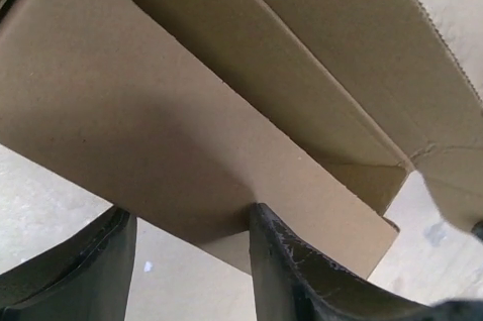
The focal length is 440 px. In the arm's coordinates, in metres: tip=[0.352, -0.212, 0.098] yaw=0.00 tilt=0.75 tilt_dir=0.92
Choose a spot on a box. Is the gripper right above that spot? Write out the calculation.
Box: pixel (116, 37)
Going straight down, the gripper lands at: (190, 213)
Error right in the image ≈ -0.027 m
Error up in the image ≈ 0.059 m
Image right, in the arm's axes = (cos(yaw), sin(yaw)) = (cos(0.00), sin(0.00)) = (1.000, 0.000)
Image up, in the arm's axes = (-sin(yaw), cos(yaw)) = (0.000, 1.000)
Move = error right · image right + error up · image up = -0.027 · (1.000, 0.000) + 0.059 · (0.000, 1.000) = (-0.027, 0.059) m
Goal = tip + move = (0.352, -0.212) + (-0.027, 0.059) = (0.325, -0.153) m
Length of the move = √((-0.027)² + 0.059²) = 0.065 m
Lined up (within 0.02 m)? 0.065 ≥ 0.02, so no
